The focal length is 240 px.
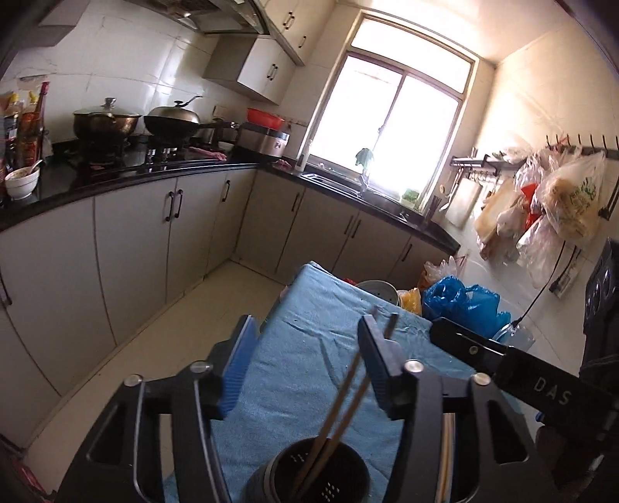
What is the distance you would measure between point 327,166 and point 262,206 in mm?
780

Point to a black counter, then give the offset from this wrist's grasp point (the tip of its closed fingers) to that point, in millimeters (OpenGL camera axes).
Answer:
(117, 170), offset (-634, 330, -431)

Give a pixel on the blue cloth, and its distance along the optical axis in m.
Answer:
(309, 328), 0.408 m

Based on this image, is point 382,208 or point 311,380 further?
point 382,208

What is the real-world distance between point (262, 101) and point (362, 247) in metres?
1.53

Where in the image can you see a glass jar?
[515,336]

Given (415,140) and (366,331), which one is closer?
(366,331)

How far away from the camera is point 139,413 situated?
5.0 cm

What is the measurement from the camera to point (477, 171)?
50.45 inches

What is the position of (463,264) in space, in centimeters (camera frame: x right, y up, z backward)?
(94.0, -3.4, -121.0)

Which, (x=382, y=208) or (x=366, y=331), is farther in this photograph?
(x=382, y=208)

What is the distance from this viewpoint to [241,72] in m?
1.07

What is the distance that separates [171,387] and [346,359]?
0.35m

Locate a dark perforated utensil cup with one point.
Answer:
(309, 474)

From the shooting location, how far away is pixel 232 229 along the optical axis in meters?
1.56

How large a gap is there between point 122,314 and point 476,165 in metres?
2.09

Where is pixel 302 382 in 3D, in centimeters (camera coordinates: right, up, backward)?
(-0.6, -17.5, -30.3)

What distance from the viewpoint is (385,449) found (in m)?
0.23

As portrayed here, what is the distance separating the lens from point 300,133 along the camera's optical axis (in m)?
1.83

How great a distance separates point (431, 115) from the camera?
1.58 meters

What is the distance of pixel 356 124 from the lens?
5.914 ft
